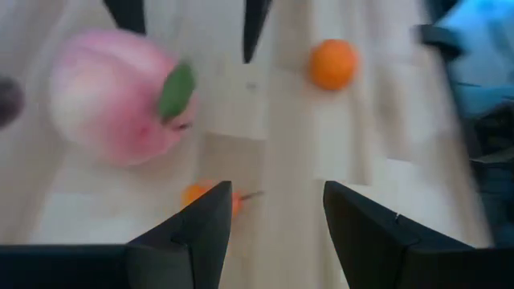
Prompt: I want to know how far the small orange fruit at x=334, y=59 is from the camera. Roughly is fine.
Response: 22 cm

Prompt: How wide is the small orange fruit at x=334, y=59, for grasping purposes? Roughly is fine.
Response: 4 cm

